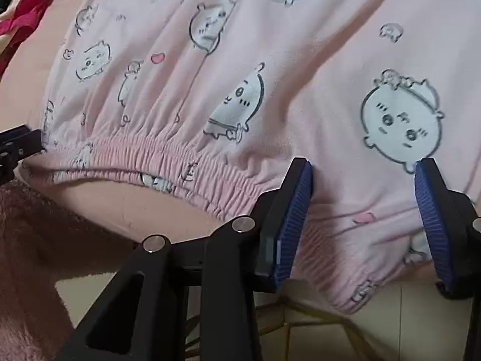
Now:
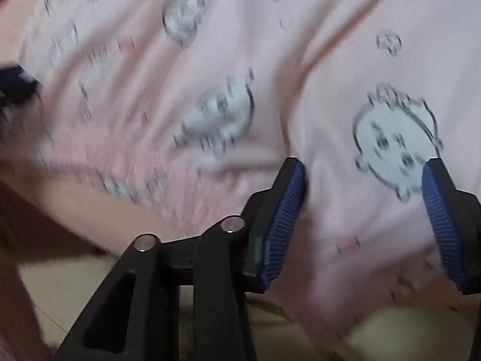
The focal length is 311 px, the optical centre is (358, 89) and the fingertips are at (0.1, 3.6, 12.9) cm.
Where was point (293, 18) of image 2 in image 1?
[304, 20]
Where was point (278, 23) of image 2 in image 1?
[291, 26]
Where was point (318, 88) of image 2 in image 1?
[328, 77]
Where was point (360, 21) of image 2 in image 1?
[365, 18]
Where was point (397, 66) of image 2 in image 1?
[399, 51]
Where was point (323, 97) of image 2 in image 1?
[333, 85]
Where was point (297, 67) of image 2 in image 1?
[309, 62]
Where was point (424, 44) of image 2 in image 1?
[423, 31]
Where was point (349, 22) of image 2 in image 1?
[354, 20]
